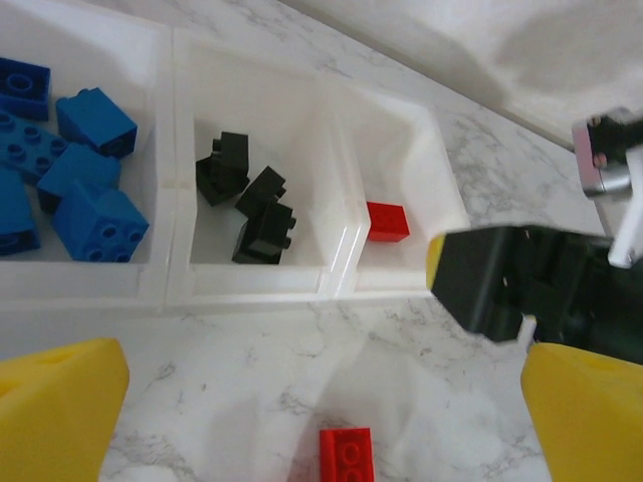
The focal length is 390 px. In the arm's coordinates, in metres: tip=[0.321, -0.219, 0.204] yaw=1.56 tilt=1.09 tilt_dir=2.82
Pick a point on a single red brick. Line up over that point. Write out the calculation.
Single red brick: at (387, 222)
Going straight down, the gripper lands at: (169, 410)
Offset right in the image ≈ 0.160 m
Offset up in the image ≈ 0.168 m
Image right, in the arm's axes = (cos(yaw), sin(yaw)) = (cos(1.56), sin(1.56)) = (0.011, 1.000)
Image up, in the arm's axes = (-sin(yaw), cos(yaw)) = (-1.000, 0.011)
Move = offset right × image right + offset up × image up = 0.160 × (0.011, 1.000) + 0.168 × (-1.000, 0.011) = (-0.166, 0.162) m
New position = tip + move = (0.321, -0.219) + (-0.166, 0.162) = (0.155, -0.057) m
Distance to move = √((-0.166)² + 0.162²) = 0.232 m
Lined up before the move (within 0.02 m)? 0.232 ≥ 0.02, so no
